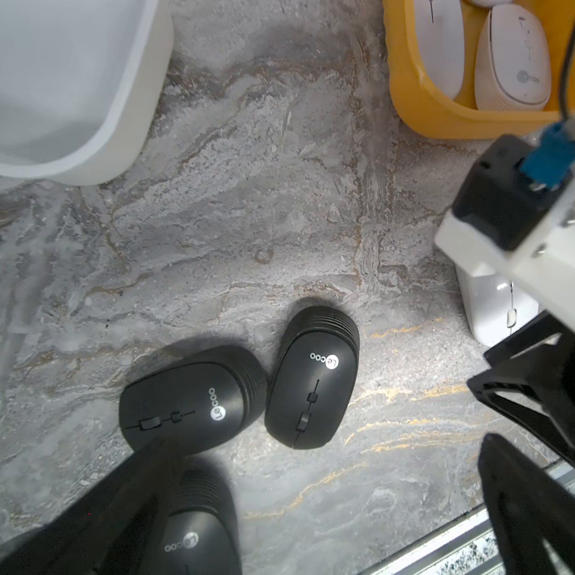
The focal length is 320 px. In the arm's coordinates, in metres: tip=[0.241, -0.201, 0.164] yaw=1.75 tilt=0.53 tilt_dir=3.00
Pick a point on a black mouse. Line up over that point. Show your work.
Black mouse: at (318, 354)
Spot straight below the gripper: (296, 361)
Gap right in the picture ≈ 0.014 m
Gap up in the picture ≈ 0.006 m
Picture right, in the arm's axes = (cos(yaw), sin(yaw)) = (cos(1.75), sin(1.75)) = (-0.178, 0.984)
Picture up, in the arm's axes = (-sin(yaw), cos(yaw)) = (-0.984, -0.178)
Move = gap right × picture right + gap up × picture up = 0.014 × (-0.178, 0.984) + 0.006 × (-0.984, -0.178) = (-0.008, 0.013) m
Target = tip + move = (0.241, -0.201) + (-0.008, 0.013) = (0.233, -0.188) m
Length of the move = √((-0.008)² + 0.013²) = 0.015 m
Lined up already (within 0.02 m)? 0.015 < 0.02, so yes
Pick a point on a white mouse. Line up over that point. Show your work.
White mouse: at (436, 56)
Spot straight below the gripper: (296, 361)
Gap right in the picture ≈ 0.107 m
Gap up in the picture ≈ 0.213 m
Picture right, in the arm's axes = (cos(yaw), sin(yaw)) = (cos(1.75), sin(1.75)) = (-0.178, 0.984)
Picture up, in the arm's axes = (-sin(yaw), cos(yaw)) = (-0.984, -0.178)
Move = gap right × picture right + gap up × picture up = 0.107 × (-0.178, 0.984) + 0.213 × (-0.984, -0.178) = (-0.229, 0.067) m
Target = tip + move = (0.241, -0.201) + (-0.229, 0.067) = (0.012, -0.134) m
Length of the move = √((-0.229)² + 0.067²) = 0.239 m
Lined up already (within 0.02 m)? 0.239 ≥ 0.02, so no
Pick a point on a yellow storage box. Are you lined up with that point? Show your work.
Yellow storage box: at (439, 116)
Spot straight below the gripper: (296, 361)
Gap right in the picture ≈ 0.096 m
Gap up in the picture ≈ 0.157 m
Picture right, in the arm's axes = (cos(yaw), sin(yaw)) = (cos(1.75), sin(1.75)) = (-0.178, 0.984)
Picture up, in the arm's axes = (-sin(yaw), cos(yaw)) = (-0.984, -0.178)
Move = gap right × picture right + gap up × picture up = 0.096 × (-0.178, 0.984) + 0.157 × (-0.984, -0.178) = (-0.172, 0.067) m
Target = tip + move = (0.241, -0.201) + (-0.172, 0.067) = (0.069, -0.134) m
Length of the move = √((-0.172)² + 0.067²) = 0.185 m
Lined up (within 0.02 m)? 0.185 ≥ 0.02, so no
